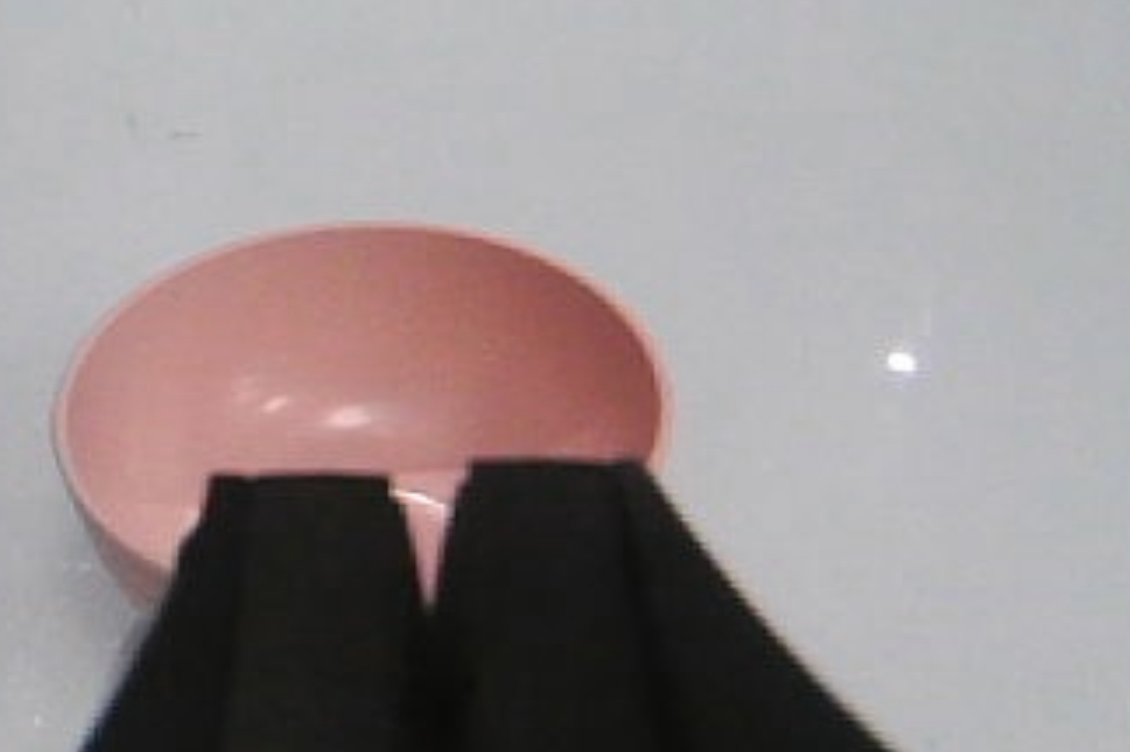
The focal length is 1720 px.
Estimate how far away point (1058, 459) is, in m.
0.446
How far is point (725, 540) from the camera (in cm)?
41.9
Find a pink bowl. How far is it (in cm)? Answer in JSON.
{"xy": [393, 351], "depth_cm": 43.5}
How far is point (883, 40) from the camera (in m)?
0.656
